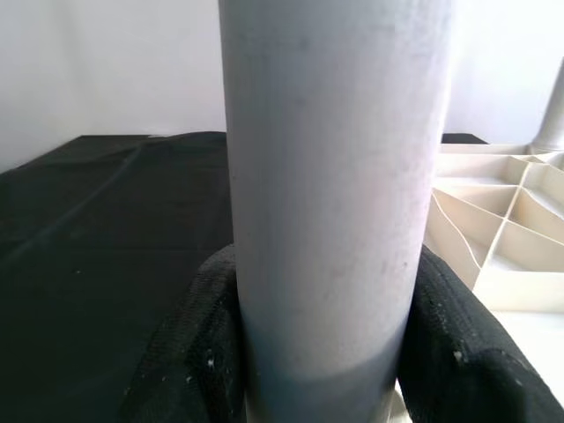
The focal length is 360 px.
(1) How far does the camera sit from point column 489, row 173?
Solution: 0.464m.
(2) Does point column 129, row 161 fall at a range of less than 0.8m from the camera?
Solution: Yes.
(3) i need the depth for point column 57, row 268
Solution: Estimated at 0.318m.
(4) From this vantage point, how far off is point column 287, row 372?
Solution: Looks like 0.064m.
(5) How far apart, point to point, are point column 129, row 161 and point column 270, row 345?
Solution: That's roughly 0.540m.
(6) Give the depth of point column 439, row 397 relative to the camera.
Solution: Depth: 0.061m.
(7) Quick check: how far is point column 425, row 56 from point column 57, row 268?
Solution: Somewhere around 0.355m.
